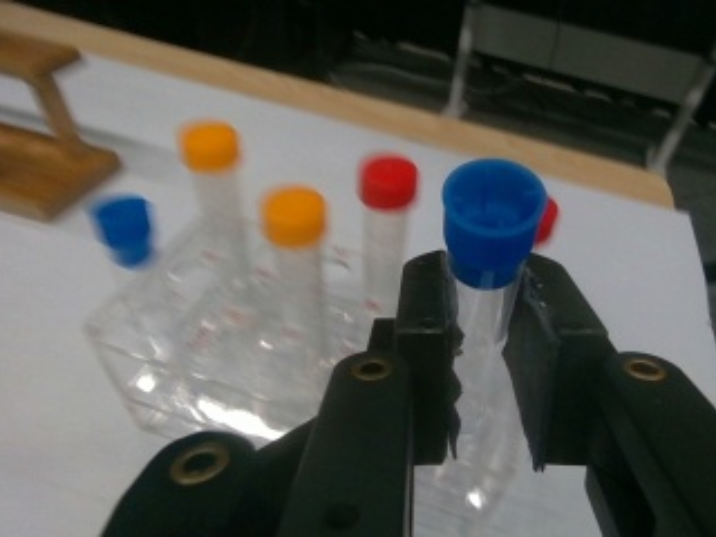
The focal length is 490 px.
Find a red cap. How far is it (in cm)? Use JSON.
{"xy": [388, 173], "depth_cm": 16.3}
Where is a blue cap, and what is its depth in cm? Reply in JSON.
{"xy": [493, 193], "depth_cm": 7.2}
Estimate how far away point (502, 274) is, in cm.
7.5
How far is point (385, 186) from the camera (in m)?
0.159
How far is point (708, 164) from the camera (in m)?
1.816
